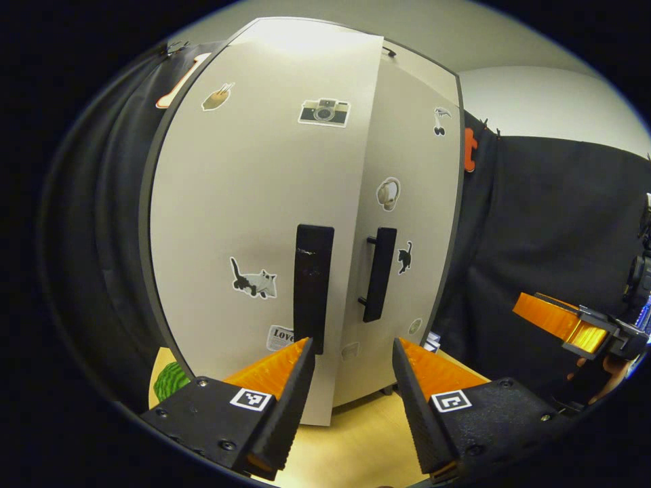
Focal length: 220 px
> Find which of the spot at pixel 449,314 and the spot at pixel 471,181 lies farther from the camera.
The spot at pixel 449,314
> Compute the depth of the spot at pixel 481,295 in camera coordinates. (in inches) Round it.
33 inches
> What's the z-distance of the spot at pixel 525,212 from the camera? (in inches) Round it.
30 inches
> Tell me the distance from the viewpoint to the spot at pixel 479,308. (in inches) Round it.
33 inches
